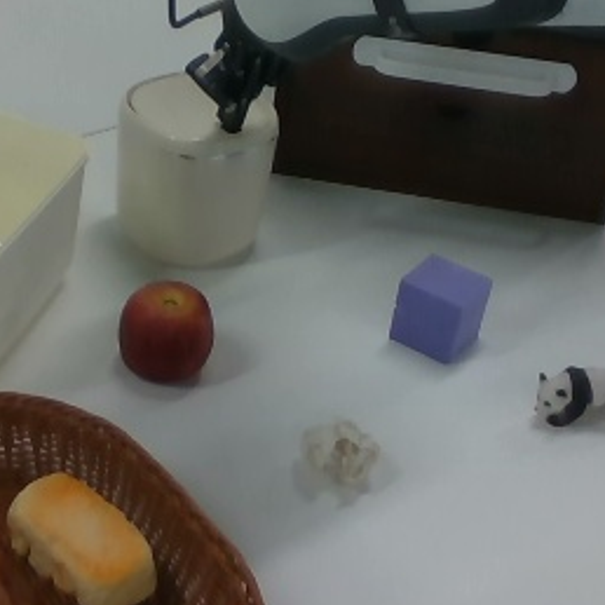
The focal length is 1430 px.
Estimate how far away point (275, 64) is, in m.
1.185
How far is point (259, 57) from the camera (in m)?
1.154
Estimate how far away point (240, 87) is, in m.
1.190
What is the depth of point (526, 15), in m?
0.807
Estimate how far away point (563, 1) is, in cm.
79.6
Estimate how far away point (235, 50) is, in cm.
113.9
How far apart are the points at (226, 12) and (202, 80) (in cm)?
5.8
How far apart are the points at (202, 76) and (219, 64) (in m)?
0.017
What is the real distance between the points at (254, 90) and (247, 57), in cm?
5.7
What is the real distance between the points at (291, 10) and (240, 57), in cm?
23.8
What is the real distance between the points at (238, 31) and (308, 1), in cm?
22.4
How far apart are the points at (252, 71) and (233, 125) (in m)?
0.085
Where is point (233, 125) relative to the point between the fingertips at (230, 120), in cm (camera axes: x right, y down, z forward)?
0.2, 0.5, -1.4
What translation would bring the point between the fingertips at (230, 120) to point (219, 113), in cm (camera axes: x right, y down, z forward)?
-1.1, -0.5, -1.6
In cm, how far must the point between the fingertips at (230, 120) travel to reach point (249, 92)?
4.4
